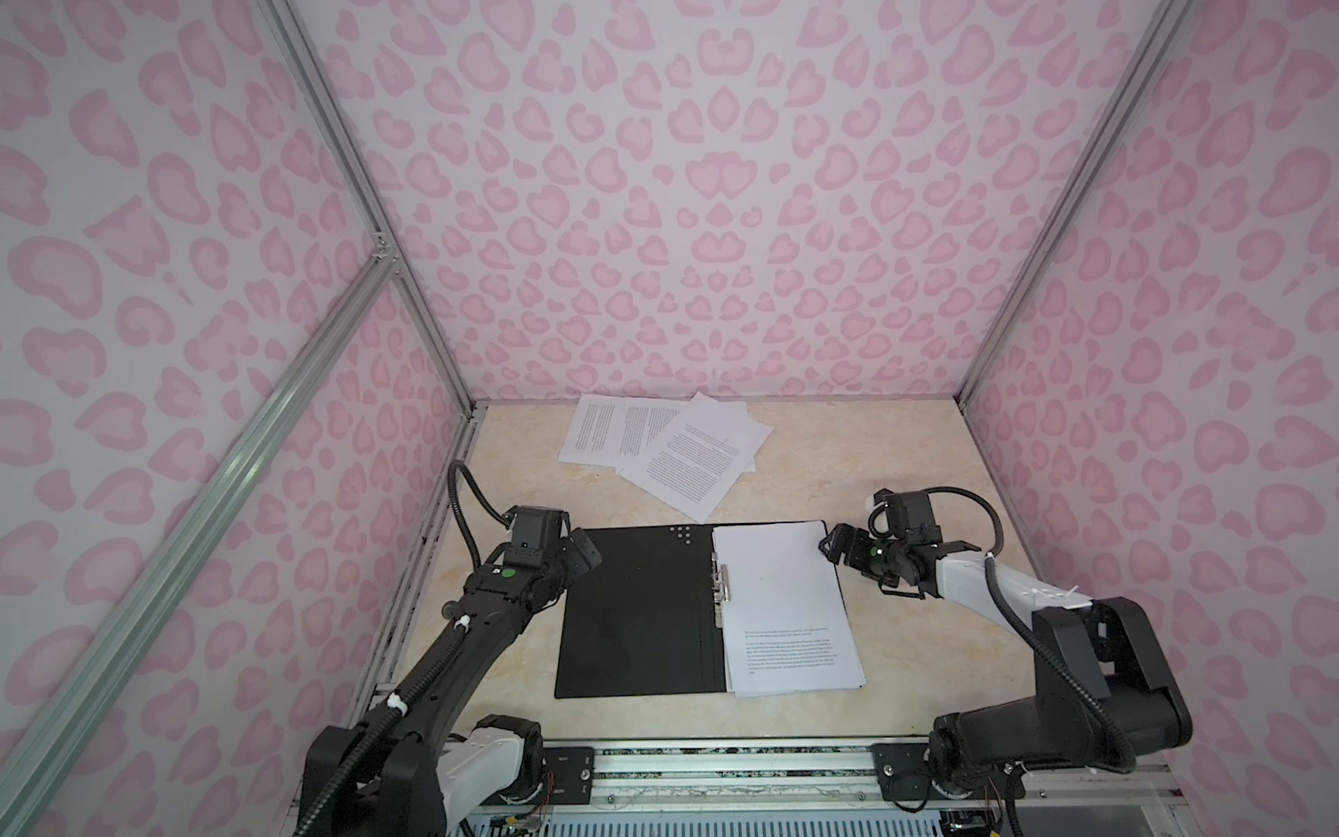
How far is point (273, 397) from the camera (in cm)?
69.6
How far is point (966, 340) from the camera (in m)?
1.14
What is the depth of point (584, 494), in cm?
108.0
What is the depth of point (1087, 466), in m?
0.91
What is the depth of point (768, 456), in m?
1.13
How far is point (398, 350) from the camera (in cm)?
101.7
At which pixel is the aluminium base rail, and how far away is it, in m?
(811, 775), 0.757 m
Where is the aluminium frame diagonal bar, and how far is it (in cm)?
(381, 265), 90.6 cm
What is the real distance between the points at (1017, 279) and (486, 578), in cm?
108.6
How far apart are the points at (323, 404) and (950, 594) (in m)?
0.95
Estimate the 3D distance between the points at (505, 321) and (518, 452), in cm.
28.2
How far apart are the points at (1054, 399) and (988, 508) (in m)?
0.38
